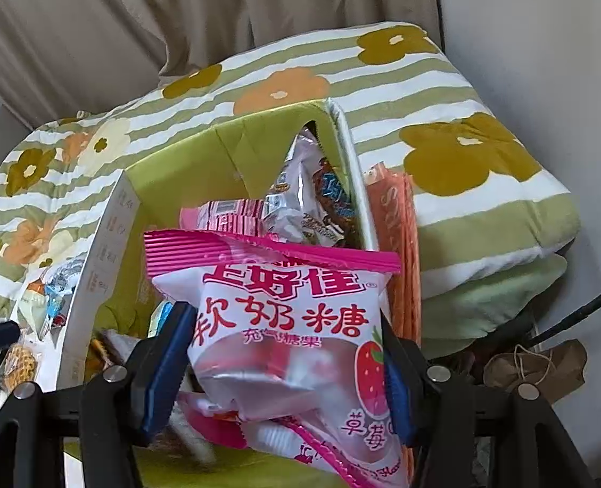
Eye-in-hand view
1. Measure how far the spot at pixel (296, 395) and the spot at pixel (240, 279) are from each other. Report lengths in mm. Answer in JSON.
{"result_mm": 36}
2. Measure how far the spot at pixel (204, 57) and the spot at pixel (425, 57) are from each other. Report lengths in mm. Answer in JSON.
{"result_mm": 890}
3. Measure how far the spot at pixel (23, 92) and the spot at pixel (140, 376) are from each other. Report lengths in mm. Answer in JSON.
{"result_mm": 1926}
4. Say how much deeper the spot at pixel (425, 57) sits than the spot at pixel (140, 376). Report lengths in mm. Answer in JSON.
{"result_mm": 677}
